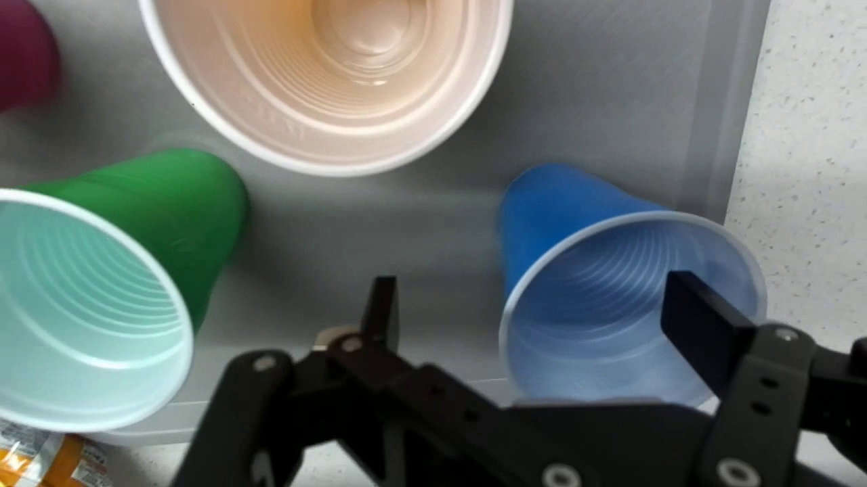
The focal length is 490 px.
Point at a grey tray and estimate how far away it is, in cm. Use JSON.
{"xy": [618, 97], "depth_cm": 25.6}
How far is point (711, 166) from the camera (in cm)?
26.2
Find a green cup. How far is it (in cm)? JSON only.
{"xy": [118, 235], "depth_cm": 14.8}
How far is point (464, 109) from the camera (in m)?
0.135
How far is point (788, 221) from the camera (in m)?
0.293
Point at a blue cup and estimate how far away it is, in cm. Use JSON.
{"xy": [558, 352], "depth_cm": 22.1}
